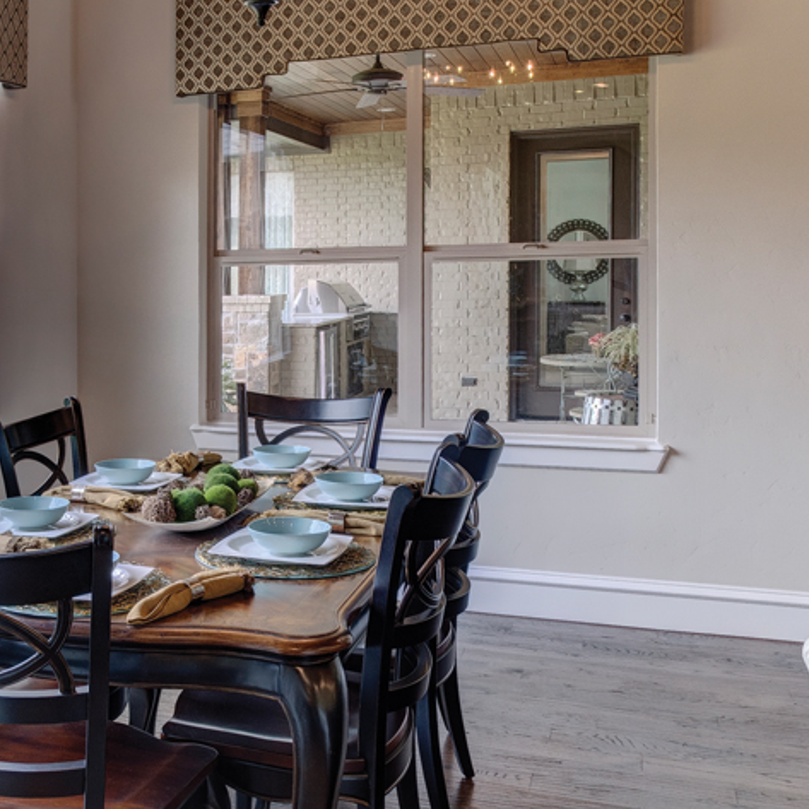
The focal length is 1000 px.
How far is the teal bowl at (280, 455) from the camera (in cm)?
278.1
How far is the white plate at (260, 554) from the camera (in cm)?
194.9
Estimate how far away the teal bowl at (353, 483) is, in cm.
242.7
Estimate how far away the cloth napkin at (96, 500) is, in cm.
228.8
